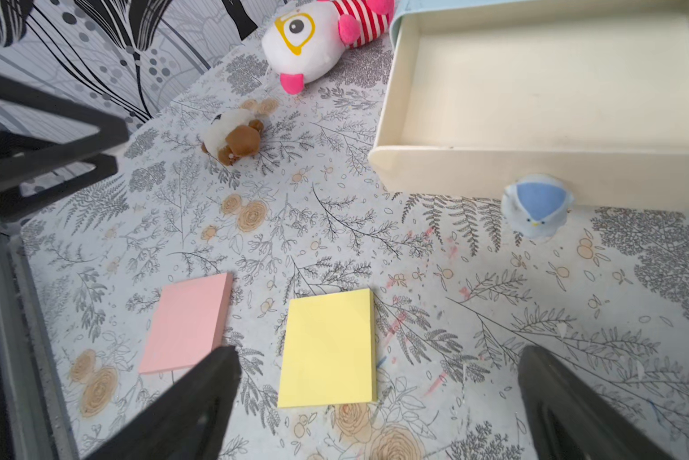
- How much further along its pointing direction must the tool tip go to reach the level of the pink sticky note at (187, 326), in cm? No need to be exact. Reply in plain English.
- Still 15cm.
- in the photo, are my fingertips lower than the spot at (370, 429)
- No.
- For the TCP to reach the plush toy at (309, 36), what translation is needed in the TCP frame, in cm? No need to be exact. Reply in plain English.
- Head 10cm to the left, 8cm up and 38cm forward.
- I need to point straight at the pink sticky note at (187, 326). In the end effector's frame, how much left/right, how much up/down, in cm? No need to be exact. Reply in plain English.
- The in-plane displacement from the gripper axis to the pink sticky note at (187, 326) amounts to 19cm to the left and 16cm down.
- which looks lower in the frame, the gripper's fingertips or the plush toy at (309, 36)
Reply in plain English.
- In the frame, the gripper's fingertips appear lower than the plush toy at (309, 36).
